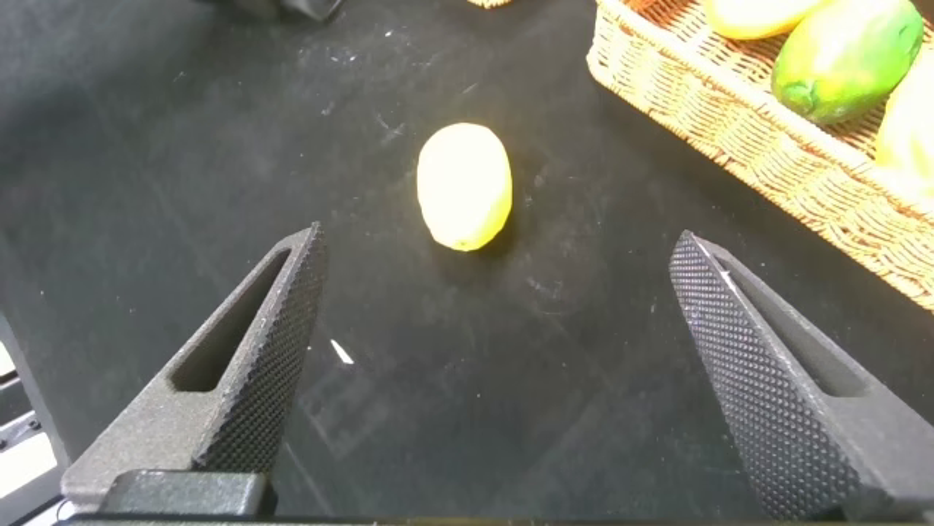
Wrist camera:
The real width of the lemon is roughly 6.1 cm.
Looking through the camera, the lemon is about 29.0 cm away.
